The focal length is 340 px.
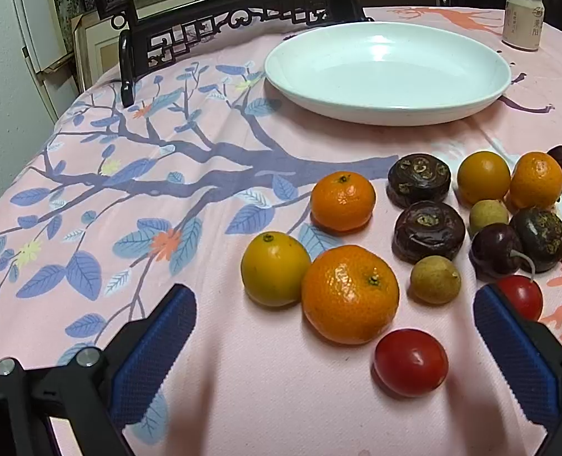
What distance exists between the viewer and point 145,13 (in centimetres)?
104.0

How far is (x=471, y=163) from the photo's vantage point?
18.8cm

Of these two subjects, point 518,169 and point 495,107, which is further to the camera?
point 495,107

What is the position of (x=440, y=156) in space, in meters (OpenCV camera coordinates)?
(0.121, -0.054, 0.236)

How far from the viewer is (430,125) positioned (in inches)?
9.56

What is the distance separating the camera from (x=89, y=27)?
1.074 metres

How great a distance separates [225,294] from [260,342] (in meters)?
0.036

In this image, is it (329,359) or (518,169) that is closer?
(329,359)

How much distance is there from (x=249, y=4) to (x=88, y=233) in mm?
406

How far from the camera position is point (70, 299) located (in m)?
0.202

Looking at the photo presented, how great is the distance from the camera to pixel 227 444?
13.2 centimetres

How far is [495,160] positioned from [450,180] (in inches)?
1.31

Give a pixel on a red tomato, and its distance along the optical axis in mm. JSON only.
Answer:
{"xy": [411, 363], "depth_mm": 120}

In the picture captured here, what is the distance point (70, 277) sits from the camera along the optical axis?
0.708 feet

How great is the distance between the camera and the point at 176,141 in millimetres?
310

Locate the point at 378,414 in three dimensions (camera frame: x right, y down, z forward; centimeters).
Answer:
(3.9, 8.4, 13.1)

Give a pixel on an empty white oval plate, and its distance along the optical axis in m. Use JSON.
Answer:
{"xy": [386, 71], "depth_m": 0.339}

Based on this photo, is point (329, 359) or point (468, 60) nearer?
point (329, 359)

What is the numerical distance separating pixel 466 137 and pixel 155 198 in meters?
0.259
